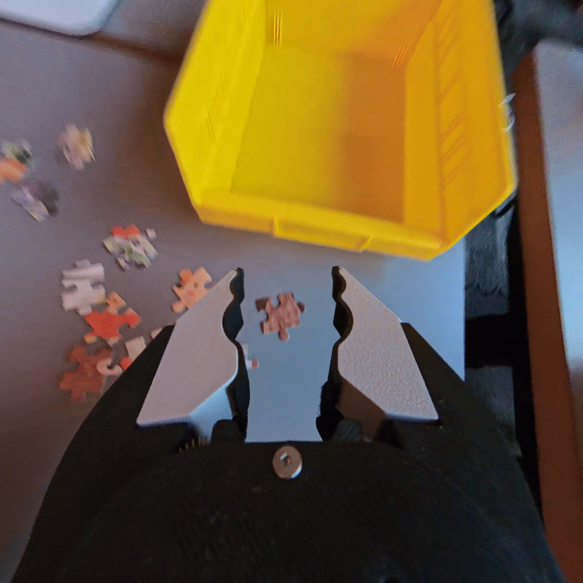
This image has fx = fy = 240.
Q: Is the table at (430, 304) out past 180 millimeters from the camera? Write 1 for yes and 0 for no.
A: 1
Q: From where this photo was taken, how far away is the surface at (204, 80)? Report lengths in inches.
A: 6.6 inches.
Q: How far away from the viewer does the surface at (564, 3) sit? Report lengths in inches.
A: 64.9 inches.
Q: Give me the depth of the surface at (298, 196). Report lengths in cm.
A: 25.2 centimeters.
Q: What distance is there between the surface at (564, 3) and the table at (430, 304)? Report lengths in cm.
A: 295.2 centimeters.
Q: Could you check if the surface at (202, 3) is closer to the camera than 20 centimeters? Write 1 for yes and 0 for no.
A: 0
